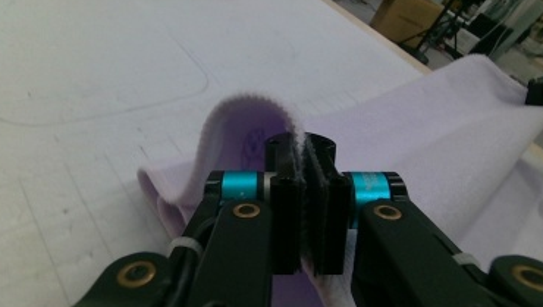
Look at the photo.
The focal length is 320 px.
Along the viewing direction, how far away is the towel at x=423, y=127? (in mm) ~248 millimetres
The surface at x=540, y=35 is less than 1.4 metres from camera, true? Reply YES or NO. NO
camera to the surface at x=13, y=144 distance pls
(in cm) ~15.8 centimetres
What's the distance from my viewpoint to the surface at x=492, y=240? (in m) ~0.245 metres
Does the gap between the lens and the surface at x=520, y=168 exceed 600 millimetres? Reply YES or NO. NO
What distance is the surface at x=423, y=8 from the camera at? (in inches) ~95.7 inches
